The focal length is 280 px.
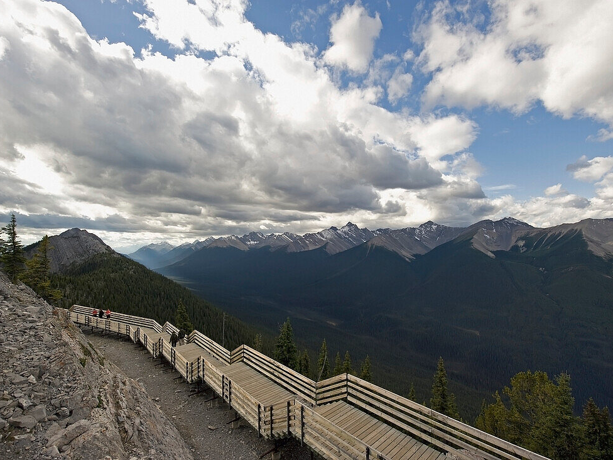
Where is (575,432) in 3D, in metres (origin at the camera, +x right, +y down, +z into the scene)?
(13.74, 10.37, 13.94)

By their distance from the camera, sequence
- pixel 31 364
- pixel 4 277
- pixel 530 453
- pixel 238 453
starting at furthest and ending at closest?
pixel 4 277
pixel 238 453
pixel 31 364
pixel 530 453

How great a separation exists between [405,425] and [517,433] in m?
16.2

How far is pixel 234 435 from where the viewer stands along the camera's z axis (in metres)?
11.5

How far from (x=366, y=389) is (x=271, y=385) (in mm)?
4837

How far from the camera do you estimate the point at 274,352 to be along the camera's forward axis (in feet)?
120

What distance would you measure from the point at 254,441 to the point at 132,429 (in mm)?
4973

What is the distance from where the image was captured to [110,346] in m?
22.0

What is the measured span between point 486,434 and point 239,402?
9.23m

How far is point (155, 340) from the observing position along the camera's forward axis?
20273 millimetres

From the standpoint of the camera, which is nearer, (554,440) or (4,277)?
(554,440)

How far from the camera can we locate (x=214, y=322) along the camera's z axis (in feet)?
254

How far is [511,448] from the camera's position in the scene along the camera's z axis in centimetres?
741

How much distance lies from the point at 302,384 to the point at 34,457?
29.9ft

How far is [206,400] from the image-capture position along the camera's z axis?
14.0 m

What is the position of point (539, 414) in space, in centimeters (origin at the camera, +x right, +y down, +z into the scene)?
(1471, 1169, 1723)

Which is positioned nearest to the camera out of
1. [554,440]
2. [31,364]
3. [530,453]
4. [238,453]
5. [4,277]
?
[530,453]

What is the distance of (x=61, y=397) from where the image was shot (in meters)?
7.71

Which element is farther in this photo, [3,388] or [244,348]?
[244,348]

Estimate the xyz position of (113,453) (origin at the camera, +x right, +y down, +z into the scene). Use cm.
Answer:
(-464, 539, 663)

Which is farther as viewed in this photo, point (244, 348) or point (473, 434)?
point (244, 348)

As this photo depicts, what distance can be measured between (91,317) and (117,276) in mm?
57791

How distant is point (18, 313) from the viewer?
11.1 meters
